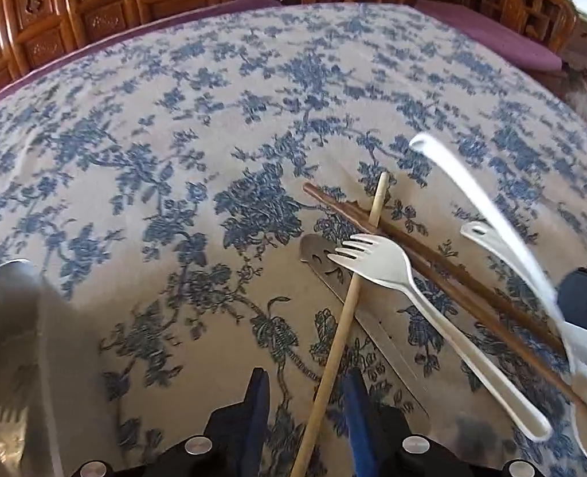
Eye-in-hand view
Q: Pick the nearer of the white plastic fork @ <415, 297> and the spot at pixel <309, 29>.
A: the white plastic fork @ <415, 297>
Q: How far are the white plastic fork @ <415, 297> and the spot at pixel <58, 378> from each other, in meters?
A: 0.152 metres
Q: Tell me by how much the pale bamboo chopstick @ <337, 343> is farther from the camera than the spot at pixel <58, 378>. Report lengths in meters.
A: 0.052 metres
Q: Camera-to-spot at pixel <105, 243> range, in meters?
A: 0.196 metres
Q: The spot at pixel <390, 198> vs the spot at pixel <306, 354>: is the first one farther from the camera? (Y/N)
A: Y
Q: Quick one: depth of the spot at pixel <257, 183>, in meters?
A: 0.223 metres
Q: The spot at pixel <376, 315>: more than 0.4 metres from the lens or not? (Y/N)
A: N
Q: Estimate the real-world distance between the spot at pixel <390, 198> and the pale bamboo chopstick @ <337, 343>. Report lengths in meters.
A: 0.103 metres
